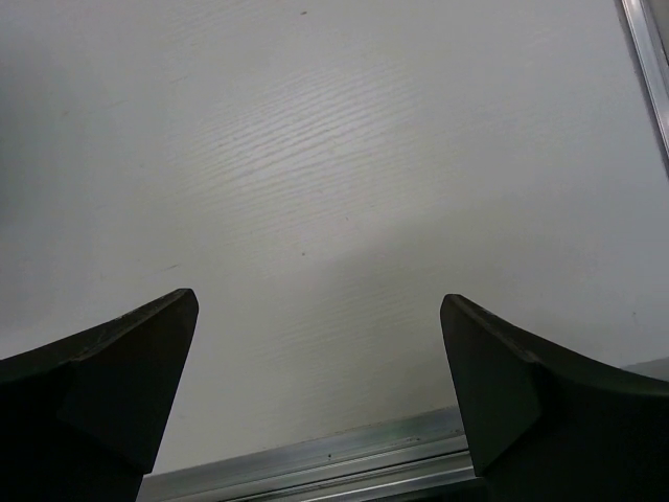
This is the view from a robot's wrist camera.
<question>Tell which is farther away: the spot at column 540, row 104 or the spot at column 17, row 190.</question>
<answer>The more distant is the spot at column 17, row 190.</answer>
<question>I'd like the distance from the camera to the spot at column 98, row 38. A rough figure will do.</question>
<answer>I'd say 0.31 meters.</answer>
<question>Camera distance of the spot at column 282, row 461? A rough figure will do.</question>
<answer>I'd estimate 0.31 meters.</answer>
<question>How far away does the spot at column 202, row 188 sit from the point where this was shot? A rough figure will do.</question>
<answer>0.30 meters.</answer>
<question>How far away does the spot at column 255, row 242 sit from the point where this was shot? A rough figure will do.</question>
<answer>I'd say 0.30 meters.</answer>
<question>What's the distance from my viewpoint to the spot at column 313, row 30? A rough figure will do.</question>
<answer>Estimated at 0.28 meters.</answer>
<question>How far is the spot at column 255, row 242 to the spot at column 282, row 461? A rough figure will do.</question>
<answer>Straight line: 0.17 meters.</answer>
